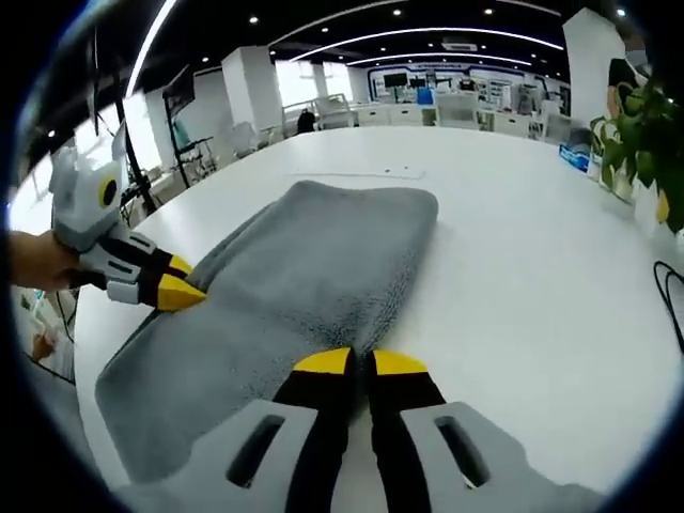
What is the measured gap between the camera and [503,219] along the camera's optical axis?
0.212 meters

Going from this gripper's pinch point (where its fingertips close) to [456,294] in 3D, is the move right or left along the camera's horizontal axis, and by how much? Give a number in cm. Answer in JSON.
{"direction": "right", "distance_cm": 6.3}

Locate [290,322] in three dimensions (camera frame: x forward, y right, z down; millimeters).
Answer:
(135, -40, 46)

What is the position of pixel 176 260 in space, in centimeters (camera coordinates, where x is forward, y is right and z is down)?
(17.5, -17.5, 1.1)

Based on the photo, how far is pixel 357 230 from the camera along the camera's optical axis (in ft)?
0.614

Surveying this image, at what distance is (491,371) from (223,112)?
18.302 ft

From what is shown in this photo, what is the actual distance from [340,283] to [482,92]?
656.0 cm

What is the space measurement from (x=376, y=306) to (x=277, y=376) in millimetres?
72

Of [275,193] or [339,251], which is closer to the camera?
[339,251]

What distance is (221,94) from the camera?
349.5cm

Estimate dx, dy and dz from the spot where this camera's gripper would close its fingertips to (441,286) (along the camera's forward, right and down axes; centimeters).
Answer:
(2.9, 5.4, -2.8)

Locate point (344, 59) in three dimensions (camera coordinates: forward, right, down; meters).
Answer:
(5.075, -0.258, -5.779)

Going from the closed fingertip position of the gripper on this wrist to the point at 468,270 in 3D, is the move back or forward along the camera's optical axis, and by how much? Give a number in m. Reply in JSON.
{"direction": "forward", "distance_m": 0.037}

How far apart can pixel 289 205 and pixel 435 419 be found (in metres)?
0.231

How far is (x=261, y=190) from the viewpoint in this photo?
0.392 meters

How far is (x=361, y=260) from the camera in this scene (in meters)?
0.160

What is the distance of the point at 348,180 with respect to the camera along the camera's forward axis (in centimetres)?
35.5

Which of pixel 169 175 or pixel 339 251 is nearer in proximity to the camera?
pixel 339 251

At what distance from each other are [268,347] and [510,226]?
249 mm

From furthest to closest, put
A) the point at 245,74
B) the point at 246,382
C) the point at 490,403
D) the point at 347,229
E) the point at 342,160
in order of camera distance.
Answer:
the point at 245,74 → the point at 342,160 → the point at 347,229 → the point at 246,382 → the point at 490,403

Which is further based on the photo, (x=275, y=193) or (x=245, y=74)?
(x=245, y=74)

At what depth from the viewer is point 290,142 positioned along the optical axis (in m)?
0.839

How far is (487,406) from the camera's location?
0.273ft

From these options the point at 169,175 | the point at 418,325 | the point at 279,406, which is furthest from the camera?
the point at 169,175

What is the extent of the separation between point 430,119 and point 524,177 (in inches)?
94.71

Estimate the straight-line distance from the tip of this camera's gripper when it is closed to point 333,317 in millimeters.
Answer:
27

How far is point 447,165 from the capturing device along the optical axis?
365mm
